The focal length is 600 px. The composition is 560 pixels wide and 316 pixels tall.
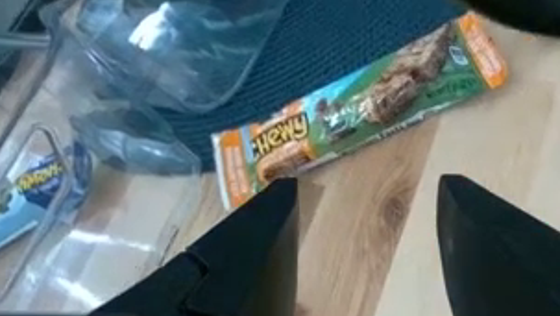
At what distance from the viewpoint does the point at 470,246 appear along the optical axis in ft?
0.287

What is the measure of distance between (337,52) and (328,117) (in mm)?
55

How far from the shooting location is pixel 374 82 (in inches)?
10.18

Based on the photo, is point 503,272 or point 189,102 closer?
point 503,272

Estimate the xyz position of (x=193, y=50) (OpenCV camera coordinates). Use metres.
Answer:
(-0.053, -0.067, 0.372)

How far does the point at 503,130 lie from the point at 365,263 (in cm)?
7.5

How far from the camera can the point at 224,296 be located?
0.066m

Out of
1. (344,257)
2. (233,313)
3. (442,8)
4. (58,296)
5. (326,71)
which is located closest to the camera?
(233,313)

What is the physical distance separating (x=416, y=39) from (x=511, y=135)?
0.237 feet

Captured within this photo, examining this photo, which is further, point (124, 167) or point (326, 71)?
point (124, 167)

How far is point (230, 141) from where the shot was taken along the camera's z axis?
29.5 cm

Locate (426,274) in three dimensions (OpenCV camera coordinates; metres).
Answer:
(0.054, 0.042, 0.221)

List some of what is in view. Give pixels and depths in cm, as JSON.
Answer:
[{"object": "orange-brown bar", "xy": [357, 106], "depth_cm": 25.8}]

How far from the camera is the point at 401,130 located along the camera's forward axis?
259 mm

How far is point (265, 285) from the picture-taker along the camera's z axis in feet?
0.249

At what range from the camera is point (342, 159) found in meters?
0.269

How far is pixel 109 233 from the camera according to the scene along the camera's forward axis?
338mm

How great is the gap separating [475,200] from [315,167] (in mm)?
185
